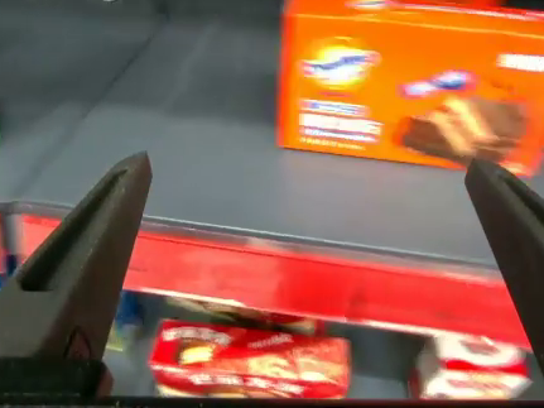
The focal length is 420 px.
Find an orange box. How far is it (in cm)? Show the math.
Location: (431, 85)
Opposite edges: (435, 164), (452, 6)
Size in pixels = √((452 - 435)² + (164 - 6)²) = 159 px
Physical size ≈ 10.7 cm
Distance = focal length × physical size / size in pixels = 420 × 10.7 / 159 = 28.3 cm
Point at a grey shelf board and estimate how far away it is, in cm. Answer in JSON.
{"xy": [187, 109], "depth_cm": 35.3}
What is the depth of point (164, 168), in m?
0.296
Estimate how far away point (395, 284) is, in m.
0.245
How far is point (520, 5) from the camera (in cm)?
43.9
